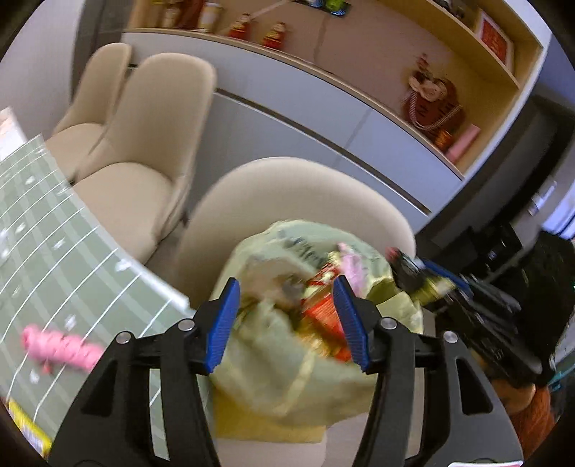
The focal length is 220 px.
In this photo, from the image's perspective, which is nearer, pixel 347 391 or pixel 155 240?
pixel 347 391

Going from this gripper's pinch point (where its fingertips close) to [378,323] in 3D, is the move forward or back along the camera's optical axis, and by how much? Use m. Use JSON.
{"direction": "back", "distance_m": 0.056}

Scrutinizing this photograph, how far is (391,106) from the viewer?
30.44 inches

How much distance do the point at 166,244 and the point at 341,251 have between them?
751 millimetres

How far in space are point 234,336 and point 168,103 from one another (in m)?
0.726

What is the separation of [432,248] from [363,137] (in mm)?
2232

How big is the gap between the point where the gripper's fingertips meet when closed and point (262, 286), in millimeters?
52

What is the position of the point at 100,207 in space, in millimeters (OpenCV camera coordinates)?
(-649, -76, 565)

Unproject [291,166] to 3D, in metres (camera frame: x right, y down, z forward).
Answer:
(0.007, -0.079, 0.271)

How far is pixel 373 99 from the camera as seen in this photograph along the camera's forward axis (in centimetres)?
64.2

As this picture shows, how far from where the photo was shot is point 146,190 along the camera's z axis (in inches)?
27.37

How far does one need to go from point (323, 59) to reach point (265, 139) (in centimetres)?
46.0

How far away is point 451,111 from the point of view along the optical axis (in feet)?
2.115

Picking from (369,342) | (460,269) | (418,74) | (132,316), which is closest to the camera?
(369,342)

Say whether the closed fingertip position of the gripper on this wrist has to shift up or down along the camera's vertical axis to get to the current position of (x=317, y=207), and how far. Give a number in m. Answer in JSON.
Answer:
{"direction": "up", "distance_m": 0.064}

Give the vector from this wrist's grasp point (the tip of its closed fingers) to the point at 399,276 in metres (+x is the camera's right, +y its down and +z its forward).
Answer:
(0.088, 0.002, 0.021)

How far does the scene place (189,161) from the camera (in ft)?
2.105

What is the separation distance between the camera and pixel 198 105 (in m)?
0.565

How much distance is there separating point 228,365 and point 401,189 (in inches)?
30.33

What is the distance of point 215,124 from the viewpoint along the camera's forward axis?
30.40 inches

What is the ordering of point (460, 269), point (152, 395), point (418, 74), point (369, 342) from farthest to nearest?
point (460, 269)
point (418, 74)
point (152, 395)
point (369, 342)

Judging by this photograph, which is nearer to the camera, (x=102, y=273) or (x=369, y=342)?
(x=369, y=342)

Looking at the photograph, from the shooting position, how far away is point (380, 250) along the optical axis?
320mm

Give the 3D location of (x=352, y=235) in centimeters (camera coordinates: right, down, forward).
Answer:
(9.6, 1.0, 30.8)

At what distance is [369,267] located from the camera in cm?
28.8

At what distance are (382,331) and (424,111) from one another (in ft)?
3.290

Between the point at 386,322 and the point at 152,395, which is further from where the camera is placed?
the point at 152,395
